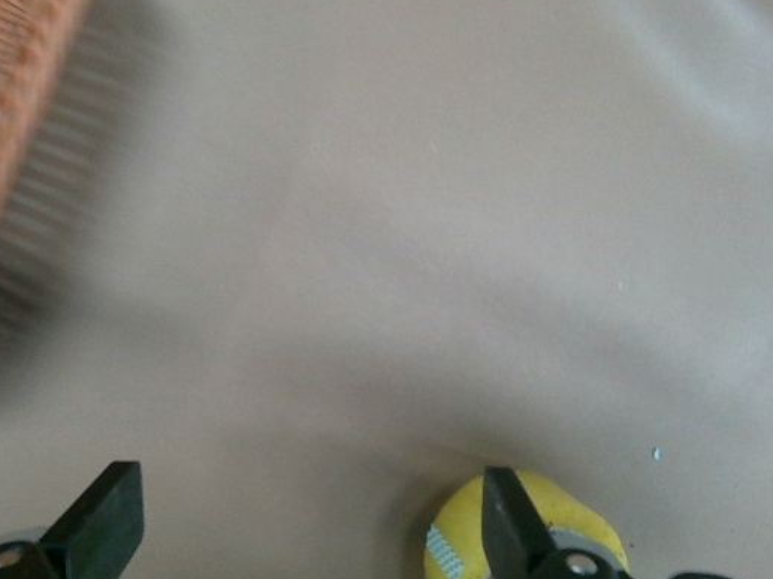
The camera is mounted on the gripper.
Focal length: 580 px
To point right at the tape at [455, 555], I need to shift 7 centimetres right and 11 centimetres down.
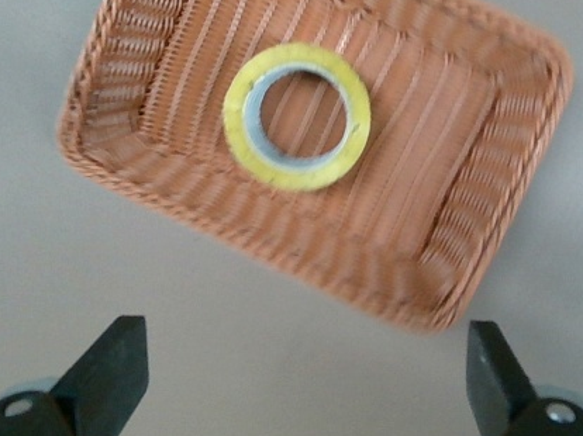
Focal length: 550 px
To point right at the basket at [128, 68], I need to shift 16 centimetres left and 10 centimetres up.
